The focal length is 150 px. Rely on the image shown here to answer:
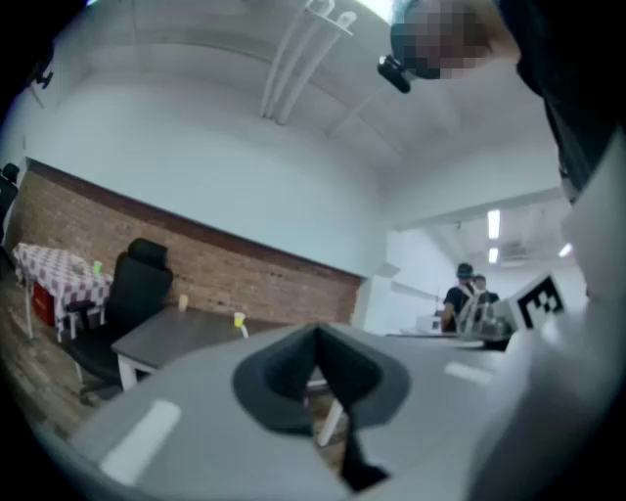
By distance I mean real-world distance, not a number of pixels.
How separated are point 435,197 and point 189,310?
8.090 ft

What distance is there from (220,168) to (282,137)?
740 mm

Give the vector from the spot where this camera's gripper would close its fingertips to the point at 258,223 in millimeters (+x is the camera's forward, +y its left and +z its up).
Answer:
(1023, 450, 273)

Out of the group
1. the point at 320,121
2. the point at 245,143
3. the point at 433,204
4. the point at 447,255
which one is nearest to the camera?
the point at 245,143

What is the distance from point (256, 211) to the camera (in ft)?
3.72

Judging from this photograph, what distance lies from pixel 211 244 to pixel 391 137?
2.48 metres

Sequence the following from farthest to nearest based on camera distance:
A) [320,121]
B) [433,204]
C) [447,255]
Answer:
[447,255]
[320,121]
[433,204]

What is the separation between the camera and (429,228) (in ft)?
9.68

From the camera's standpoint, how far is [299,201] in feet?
4.40

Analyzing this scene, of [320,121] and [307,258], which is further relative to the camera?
[320,121]

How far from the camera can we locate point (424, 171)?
4.816 feet

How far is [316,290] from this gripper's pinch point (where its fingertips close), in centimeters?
141.3

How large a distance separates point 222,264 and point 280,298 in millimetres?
578

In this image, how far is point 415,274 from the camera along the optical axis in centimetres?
229.8

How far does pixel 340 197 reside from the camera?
160.9cm

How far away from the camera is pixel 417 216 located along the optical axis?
1427mm

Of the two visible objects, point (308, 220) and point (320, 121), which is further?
point (320, 121)

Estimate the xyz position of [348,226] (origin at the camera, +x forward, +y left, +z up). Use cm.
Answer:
(161.6, -38.7, 27.4)

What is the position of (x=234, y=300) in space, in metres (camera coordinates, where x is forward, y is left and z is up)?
(1.092, 0.651, -0.408)

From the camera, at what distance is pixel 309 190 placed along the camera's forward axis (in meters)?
1.41

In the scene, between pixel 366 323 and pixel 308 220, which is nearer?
pixel 308 220

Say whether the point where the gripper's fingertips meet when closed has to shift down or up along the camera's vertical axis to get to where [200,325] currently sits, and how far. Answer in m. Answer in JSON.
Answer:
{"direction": "down", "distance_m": 0.393}

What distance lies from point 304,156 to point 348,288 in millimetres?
1568

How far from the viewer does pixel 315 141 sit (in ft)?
5.01

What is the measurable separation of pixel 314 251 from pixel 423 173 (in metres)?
1.68

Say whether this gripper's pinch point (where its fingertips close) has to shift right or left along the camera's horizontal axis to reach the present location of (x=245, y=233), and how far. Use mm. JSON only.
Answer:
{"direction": "left", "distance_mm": 530}

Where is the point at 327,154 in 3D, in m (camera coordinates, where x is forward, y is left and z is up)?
(1.591, -0.158, 1.167)
